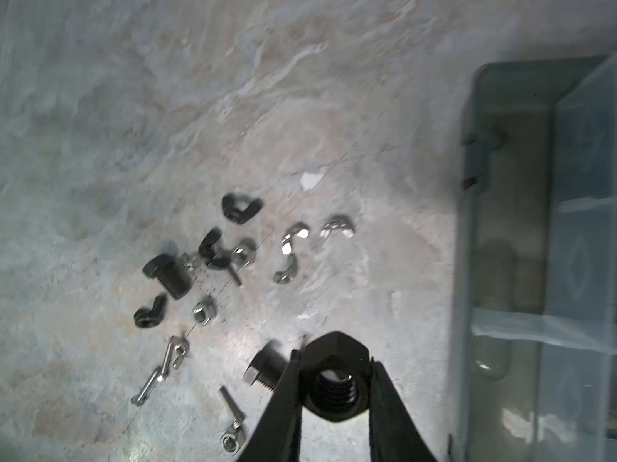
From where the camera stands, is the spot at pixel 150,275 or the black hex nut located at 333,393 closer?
The black hex nut located at 333,393.
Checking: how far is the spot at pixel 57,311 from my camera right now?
Roughly 0.303 m.
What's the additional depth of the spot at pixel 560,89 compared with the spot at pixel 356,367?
Roughly 0.074 m.
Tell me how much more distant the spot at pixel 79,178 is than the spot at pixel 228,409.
Roughly 0.055 m.
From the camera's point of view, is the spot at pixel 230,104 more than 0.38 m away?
No.
